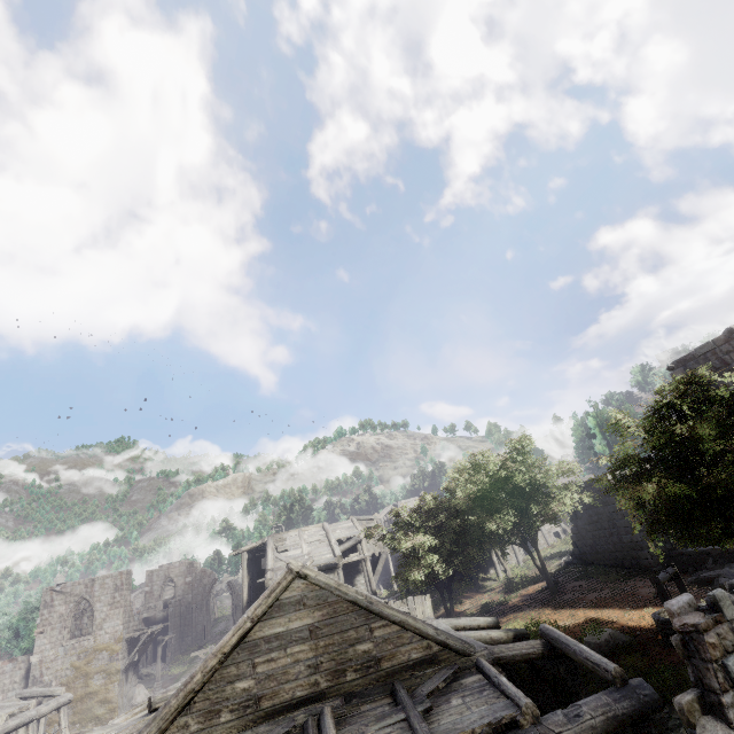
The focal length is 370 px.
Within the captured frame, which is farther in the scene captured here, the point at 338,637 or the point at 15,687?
the point at 15,687

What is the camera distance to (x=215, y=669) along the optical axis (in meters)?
8.87

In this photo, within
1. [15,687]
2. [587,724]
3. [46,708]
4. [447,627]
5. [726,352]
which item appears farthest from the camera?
[15,687]

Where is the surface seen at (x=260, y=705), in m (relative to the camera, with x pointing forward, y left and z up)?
(8.76, 2.53, -8.09)

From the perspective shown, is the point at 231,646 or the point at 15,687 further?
the point at 15,687

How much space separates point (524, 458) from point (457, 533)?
19.4ft

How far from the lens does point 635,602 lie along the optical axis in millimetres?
15930

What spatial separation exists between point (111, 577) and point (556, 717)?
37433 millimetres

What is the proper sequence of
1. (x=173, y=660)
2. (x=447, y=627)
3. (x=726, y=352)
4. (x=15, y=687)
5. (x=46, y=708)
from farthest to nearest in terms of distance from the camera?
(x=173, y=660) → (x=15, y=687) → (x=46, y=708) → (x=726, y=352) → (x=447, y=627)

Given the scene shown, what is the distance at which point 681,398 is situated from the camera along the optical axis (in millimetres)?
11156

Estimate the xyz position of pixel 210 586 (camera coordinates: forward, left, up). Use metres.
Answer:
(53.00, 22.61, -31.72)

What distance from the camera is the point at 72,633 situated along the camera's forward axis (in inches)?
1326

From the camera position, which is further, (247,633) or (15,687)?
(15,687)

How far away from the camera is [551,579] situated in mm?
19891

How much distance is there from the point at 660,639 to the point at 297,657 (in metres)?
12.6

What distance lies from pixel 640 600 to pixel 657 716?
756 centimetres

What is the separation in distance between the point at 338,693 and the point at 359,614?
1.70m

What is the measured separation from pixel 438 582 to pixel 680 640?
16.3 metres

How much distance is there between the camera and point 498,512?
67.9 feet

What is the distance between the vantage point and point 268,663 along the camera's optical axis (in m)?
9.12

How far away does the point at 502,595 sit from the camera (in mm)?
23828

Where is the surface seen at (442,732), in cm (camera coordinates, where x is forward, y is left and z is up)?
(750, -153, -746)

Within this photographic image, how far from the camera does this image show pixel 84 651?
1152 inches
